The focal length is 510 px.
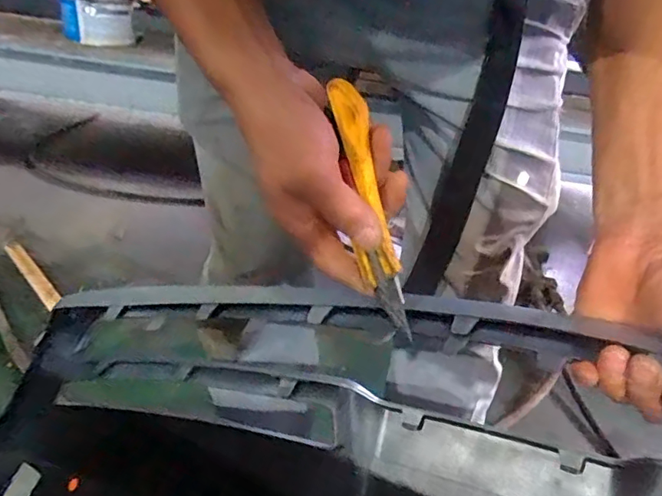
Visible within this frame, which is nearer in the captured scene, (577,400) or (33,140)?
(577,400)

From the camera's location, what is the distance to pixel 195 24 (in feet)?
1.010

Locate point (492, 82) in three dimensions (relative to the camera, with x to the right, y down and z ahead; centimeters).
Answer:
(14.3, -14.6, 44.0)

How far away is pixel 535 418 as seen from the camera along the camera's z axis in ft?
3.542

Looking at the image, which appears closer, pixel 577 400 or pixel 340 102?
pixel 340 102

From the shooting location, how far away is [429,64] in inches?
17.71

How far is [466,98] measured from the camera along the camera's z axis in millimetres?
445

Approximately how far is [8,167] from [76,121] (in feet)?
0.962

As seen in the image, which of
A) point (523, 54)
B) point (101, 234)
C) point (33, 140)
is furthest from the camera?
point (33, 140)

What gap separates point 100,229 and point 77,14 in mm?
597

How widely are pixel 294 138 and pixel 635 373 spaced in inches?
8.93

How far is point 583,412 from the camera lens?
3.337 feet

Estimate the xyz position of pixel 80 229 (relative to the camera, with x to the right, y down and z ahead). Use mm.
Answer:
(-712, -53, 1559)

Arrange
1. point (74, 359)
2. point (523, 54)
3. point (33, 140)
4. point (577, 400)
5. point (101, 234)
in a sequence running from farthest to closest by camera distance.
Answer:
point (33, 140)
point (101, 234)
point (577, 400)
point (74, 359)
point (523, 54)

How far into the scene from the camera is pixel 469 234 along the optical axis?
1.576 ft

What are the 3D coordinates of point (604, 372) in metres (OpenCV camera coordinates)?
(0.148, 0.067, 0.263)

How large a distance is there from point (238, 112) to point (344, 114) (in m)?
0.062

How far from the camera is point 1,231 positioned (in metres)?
1.503

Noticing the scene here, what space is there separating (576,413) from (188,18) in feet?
3.441

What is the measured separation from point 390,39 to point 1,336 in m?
1.053

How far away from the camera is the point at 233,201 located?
1.639ft

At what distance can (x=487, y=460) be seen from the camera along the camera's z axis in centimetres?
38.7

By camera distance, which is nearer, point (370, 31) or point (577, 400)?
point (370, 31)
